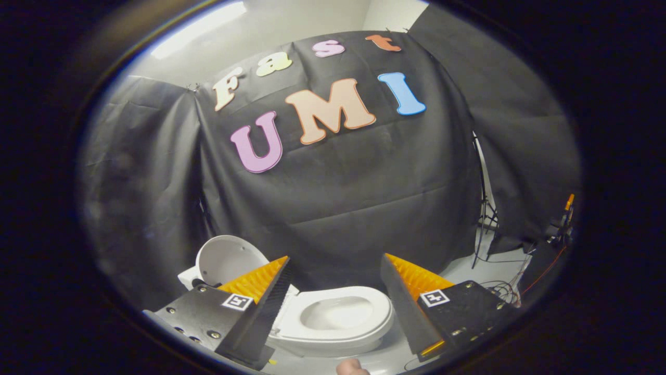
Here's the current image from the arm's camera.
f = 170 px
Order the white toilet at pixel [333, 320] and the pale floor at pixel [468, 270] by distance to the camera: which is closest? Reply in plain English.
Looking at the white toilet at pixel [333, 320] and the pale floor at pixel [468, 270], the camera sits closer to the white toilet.

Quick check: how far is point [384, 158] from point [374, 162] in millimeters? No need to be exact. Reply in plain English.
The Euclidean distance from point [384, 158] to point [374, 162] measures 51 mm.

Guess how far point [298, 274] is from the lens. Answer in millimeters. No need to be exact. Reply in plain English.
Point [298, 274] is at a depth of 853 mm.

